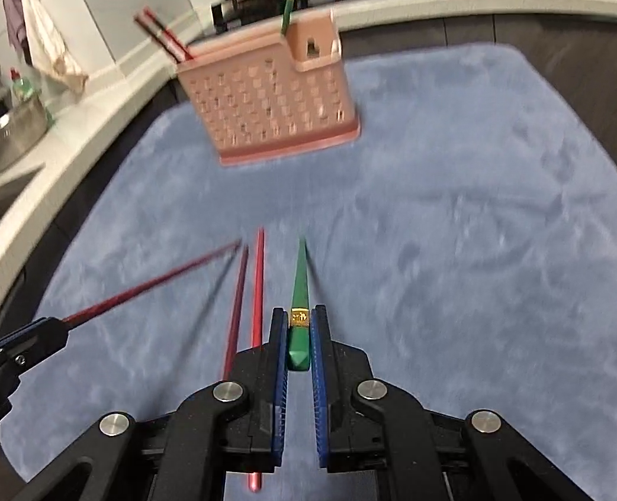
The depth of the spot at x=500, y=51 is 48 cm.
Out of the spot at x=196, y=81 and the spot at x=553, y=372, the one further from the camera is the spot at x=196, y=81.
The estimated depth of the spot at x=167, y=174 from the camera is 50 cm.
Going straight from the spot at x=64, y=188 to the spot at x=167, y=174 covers 20 cm.
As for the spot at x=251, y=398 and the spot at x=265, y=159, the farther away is the spot at x=265, y=159.
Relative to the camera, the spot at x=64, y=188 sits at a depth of 51 cm.
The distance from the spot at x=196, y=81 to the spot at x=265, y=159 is 13 cm.
